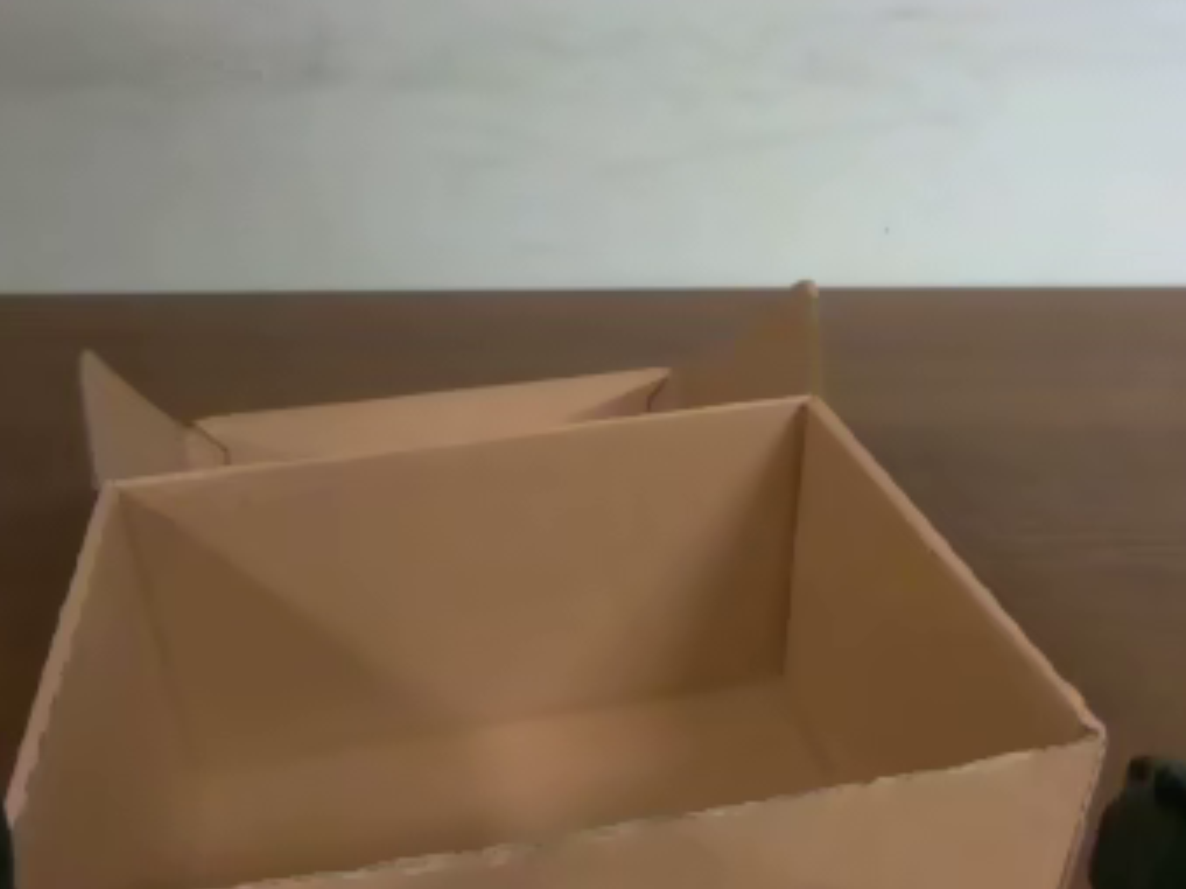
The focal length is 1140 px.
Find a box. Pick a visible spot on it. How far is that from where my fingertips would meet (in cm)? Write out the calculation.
Where the fingertips would meet: at (559, 815), depth ≈ 9.5 cm
Box: at (554, 740), depth ≈ 34.0 cm
Ahead = object depth - fingertip depth = 34.0 - 9.5 = 24.5 cm
Right of the fingertips ≈ -0.4 cm
Down from the fingertips ≈ 6.4 cm
Total distance = sqrt(ahead^2 + right^2 + down^2) = sqrt(24.5^2 + (-0.4)^2 + 6.4^2) = 25.3 cm
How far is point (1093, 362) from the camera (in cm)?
54.0
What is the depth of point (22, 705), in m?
0.359
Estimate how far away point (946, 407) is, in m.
0.507
